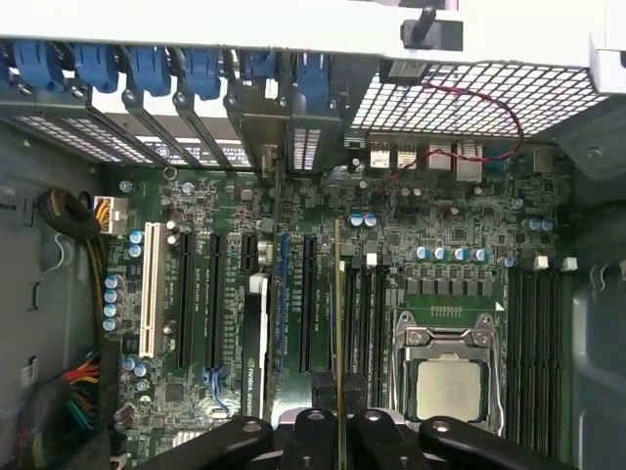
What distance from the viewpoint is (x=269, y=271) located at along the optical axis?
20.8 centimetres

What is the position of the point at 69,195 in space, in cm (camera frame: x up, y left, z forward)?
(2.5, 13.4, 21.3)

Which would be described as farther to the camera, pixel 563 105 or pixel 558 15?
pixel 563 105

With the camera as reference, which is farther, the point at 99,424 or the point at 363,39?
the point at 99,424

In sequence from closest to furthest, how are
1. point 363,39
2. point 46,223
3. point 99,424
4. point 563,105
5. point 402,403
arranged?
point 363,39 → point 563,105 → point 46,223 → point 99,424 → point 402,403

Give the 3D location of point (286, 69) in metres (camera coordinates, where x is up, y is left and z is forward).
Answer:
(0.066, 0.010, 0.149)

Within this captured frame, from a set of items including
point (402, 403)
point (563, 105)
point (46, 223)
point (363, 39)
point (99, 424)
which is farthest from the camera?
point (402, 403)

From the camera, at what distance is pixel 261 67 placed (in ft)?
0.48

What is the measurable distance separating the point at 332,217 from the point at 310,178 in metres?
0.03

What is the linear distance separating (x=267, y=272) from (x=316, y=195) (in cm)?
8.0

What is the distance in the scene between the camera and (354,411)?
0.13m

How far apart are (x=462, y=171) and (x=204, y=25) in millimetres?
181

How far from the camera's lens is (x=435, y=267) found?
0.27 metres

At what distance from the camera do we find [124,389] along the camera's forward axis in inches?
10.04

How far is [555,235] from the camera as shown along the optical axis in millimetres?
273

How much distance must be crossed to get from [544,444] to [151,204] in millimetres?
316

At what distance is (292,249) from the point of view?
26.4 centimetres

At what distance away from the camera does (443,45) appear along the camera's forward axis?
0.390ft

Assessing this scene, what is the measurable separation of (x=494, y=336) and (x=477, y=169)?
0.377 feet

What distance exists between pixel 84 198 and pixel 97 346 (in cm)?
9.4

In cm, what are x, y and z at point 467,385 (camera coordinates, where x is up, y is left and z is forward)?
(-9.7, -10.5, 25.9)

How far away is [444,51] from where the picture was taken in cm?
11.9

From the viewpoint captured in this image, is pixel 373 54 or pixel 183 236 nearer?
pixel 373 54
